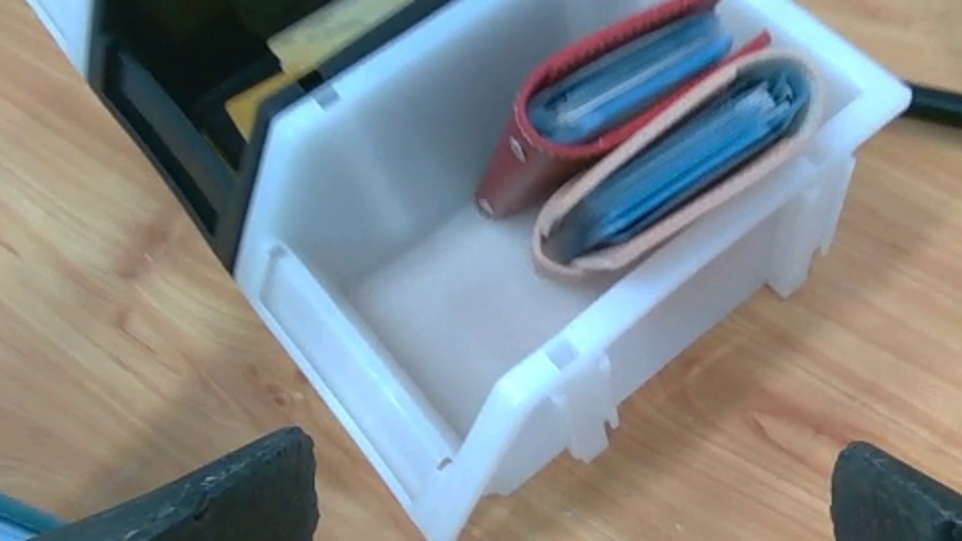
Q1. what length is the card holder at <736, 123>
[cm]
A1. 9.2

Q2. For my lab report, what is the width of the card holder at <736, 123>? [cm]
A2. 2.9

